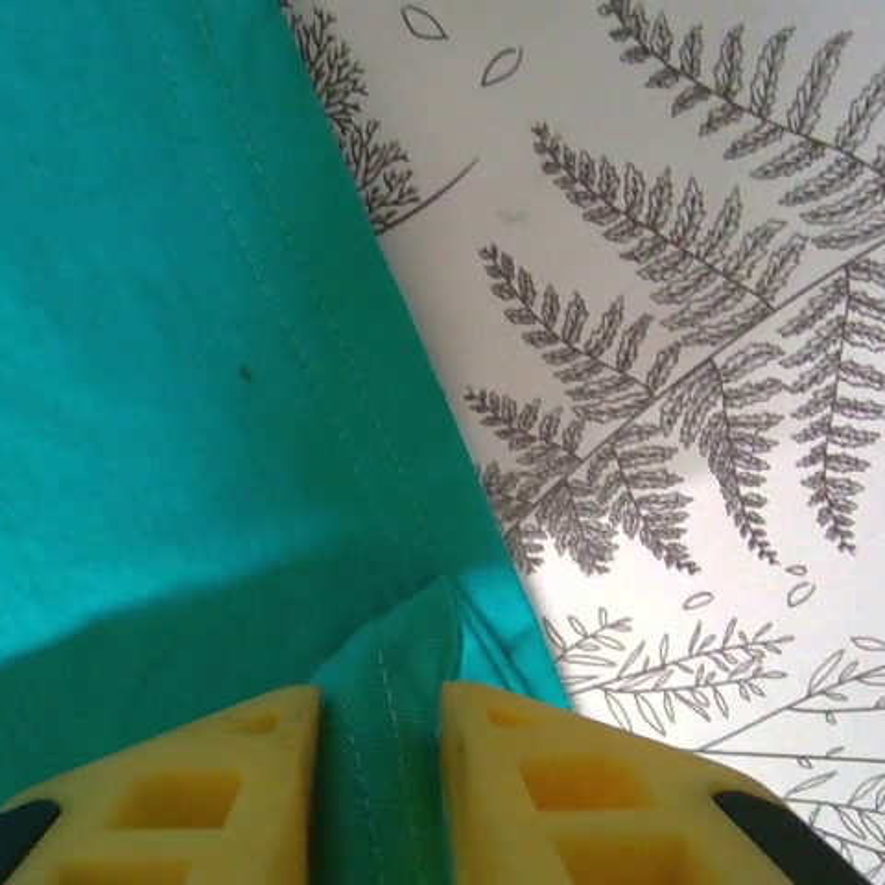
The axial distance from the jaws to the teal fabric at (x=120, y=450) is 0.033 m.
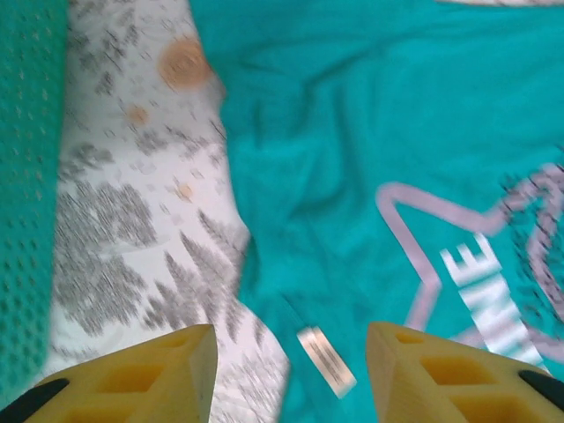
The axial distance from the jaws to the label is 0.099 m.
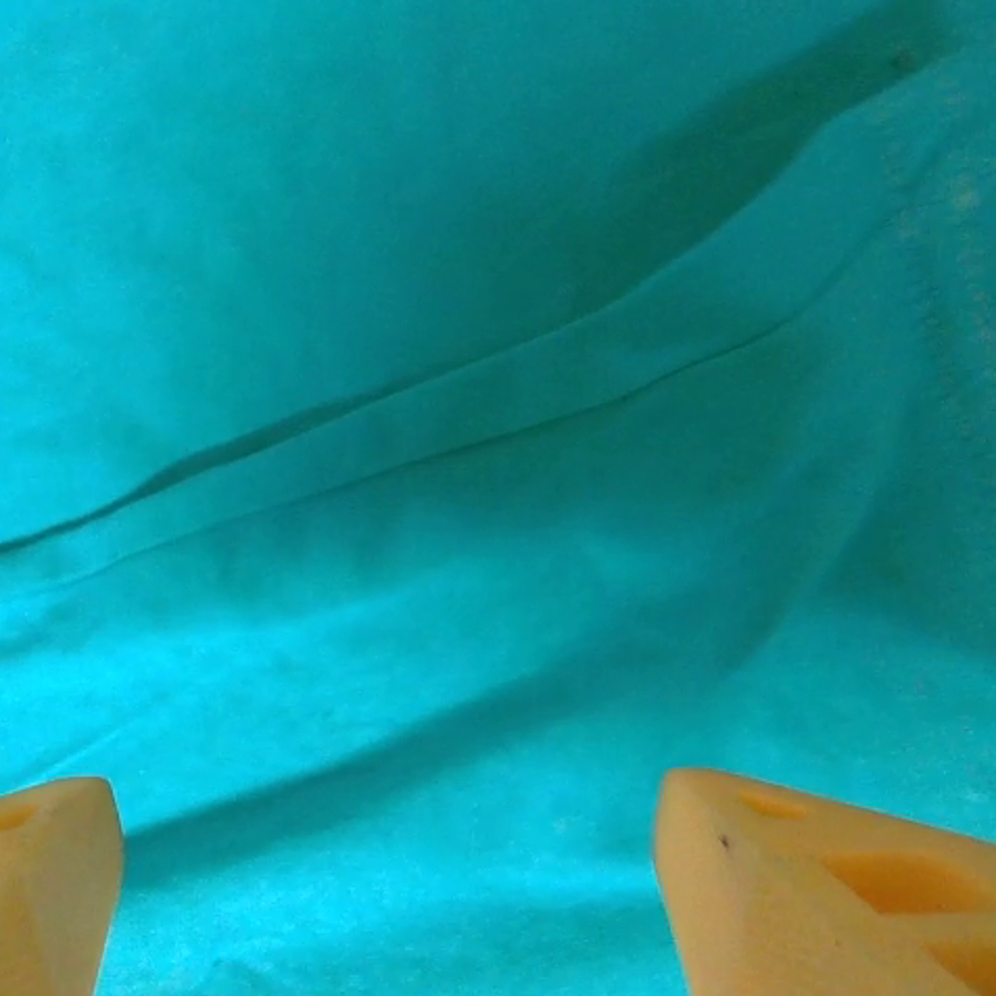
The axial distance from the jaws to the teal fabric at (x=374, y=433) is 0.059 m.
